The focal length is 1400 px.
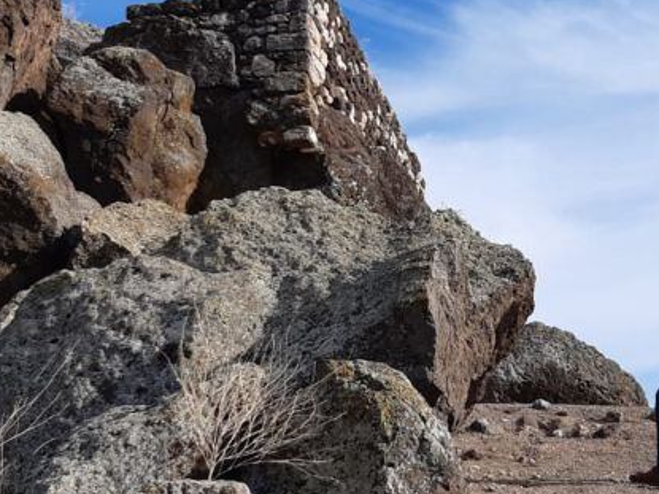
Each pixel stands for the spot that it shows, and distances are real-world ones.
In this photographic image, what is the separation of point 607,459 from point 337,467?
3145mm

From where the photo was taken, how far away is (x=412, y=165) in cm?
1327

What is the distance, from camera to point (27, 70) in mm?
9180

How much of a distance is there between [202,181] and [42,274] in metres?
2.45

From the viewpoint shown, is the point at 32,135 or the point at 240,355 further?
the point at 32,135

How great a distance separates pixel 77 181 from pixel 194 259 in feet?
8.10

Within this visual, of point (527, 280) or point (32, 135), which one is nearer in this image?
point (527, 280)

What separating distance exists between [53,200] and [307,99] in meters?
3.00

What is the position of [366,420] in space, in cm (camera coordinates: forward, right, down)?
(519, 14, 64)

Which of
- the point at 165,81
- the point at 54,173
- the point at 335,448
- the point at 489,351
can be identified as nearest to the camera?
the point at 335,448

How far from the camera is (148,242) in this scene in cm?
813

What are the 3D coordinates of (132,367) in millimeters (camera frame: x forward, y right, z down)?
(5808, -808, 496)

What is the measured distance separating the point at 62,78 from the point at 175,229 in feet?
5.31

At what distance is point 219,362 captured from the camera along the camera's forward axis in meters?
5.81

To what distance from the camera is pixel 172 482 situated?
4.65m

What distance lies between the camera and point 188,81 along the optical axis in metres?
10.4

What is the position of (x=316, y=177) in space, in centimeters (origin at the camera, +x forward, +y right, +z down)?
(1078, -10, -54)

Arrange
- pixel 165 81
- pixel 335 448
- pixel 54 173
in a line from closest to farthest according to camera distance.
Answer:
pixel 335 448
pixel 54 173
pixel 165 81

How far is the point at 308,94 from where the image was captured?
10730 millimetres

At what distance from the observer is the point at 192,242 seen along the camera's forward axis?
709 cm

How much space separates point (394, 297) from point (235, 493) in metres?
1.71

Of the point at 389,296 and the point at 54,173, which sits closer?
the point at 389,296

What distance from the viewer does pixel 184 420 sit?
17.4ft
